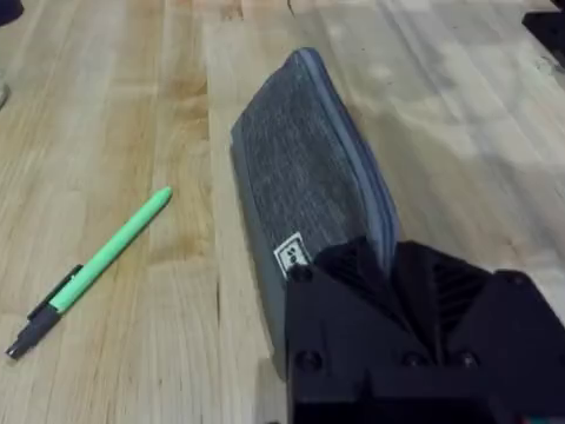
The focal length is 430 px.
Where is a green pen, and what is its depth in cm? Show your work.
Pixel: (44, 317)
Edge pixels: (8, 354), (167, 187)
Span in pixels = √((167 - 8)² + (354 - 187)²) = 231 px
Actual span ≈ 14.3 cm
Depth = focal length × actual span / span in pixels = 430 × 14.3 / 231 = 26.6 cm
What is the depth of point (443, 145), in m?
0.37
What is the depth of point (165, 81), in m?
0.41
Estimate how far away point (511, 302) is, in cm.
12.2
